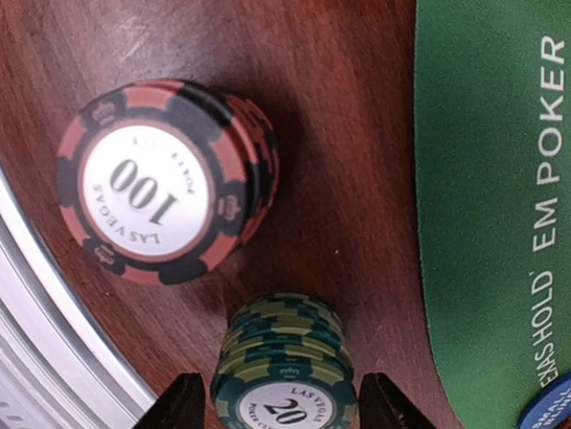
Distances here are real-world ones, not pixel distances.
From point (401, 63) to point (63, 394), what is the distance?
190 mm

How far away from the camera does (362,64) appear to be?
8.5 centimetres

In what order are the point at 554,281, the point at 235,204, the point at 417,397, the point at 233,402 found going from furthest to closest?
the point at 417,397, the point at 554,281, the point at 233,402, the point at 235,204

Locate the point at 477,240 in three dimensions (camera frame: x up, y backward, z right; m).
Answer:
(-0.008, -0.100, 0.060)

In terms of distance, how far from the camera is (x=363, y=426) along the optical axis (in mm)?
85

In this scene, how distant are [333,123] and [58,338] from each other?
0.430 ft

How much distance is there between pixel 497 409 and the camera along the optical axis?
0.13 m

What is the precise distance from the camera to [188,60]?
84 millimetres

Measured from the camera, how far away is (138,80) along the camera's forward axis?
0.281ft

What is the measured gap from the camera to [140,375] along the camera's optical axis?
12.4cm

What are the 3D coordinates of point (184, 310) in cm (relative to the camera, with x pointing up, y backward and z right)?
(-3.2, -11.1, -3.3)

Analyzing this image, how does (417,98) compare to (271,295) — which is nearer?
(417,98)

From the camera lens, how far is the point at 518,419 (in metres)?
0.14

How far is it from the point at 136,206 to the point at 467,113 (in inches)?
3.40

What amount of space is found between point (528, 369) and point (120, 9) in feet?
0.67

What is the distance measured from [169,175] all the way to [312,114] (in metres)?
0.04

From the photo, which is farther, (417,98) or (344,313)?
(344,313)

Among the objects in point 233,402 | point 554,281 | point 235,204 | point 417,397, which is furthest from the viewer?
point 417,397

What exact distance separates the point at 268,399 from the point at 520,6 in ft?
0.43

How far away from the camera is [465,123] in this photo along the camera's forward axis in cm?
8.8

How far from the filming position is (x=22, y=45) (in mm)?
79

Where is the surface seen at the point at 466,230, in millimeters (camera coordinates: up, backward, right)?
(-5, -99, 56)

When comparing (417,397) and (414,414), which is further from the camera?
(417,397)
